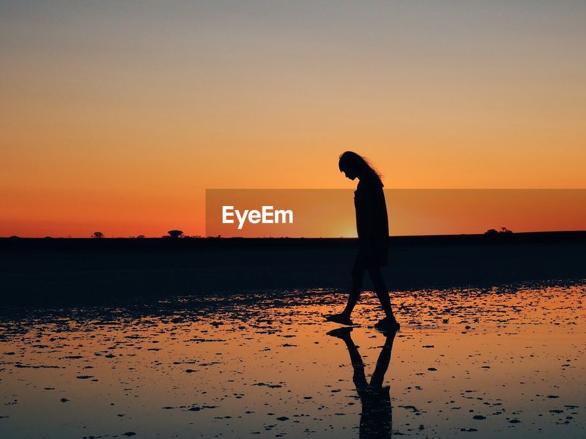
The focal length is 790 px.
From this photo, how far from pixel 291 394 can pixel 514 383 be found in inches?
68.7

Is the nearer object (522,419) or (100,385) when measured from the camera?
(522,419)

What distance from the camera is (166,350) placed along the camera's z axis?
8001 millimetres

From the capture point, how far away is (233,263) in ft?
101

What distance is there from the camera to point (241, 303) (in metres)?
13.1

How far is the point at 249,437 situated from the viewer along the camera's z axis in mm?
4682

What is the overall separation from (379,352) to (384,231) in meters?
2.81

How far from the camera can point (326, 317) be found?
10.2m

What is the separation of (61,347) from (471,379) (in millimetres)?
4312

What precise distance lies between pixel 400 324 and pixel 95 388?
4797 millimetres

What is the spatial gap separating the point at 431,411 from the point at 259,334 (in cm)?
415

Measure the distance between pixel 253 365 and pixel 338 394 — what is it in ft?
4.67

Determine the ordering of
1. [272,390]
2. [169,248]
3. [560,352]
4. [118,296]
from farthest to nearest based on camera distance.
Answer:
[169,248] → [118,296] → [560,352] → [272,390]

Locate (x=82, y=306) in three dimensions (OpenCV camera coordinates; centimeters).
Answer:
(-342, 141, 1302)

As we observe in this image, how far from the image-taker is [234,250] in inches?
2233

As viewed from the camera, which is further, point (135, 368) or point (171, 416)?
point (135, 368)

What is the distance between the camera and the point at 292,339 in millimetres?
8785

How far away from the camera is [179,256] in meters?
44.5

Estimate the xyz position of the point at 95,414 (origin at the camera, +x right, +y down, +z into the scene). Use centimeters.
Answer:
(-131, 130, 535)

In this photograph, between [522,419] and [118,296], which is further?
[118,296]

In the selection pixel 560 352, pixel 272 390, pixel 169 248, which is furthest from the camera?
pixel 169 248

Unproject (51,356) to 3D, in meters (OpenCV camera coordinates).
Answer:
(-2.32, 1.32, 7.74)

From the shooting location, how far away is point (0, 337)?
913 cm
